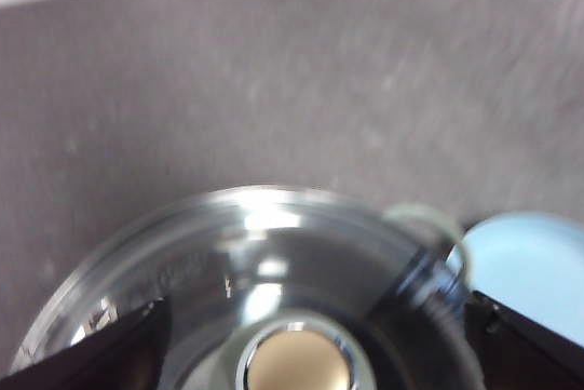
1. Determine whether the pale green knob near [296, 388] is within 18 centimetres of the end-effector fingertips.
yes
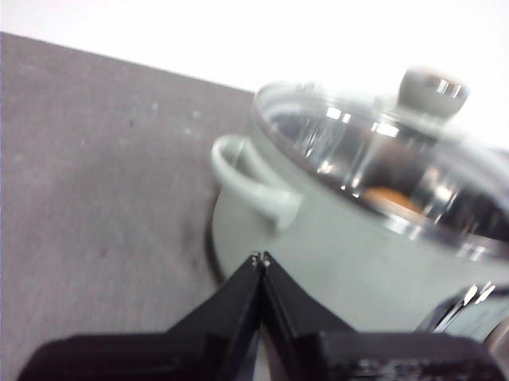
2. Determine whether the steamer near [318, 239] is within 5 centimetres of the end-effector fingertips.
no
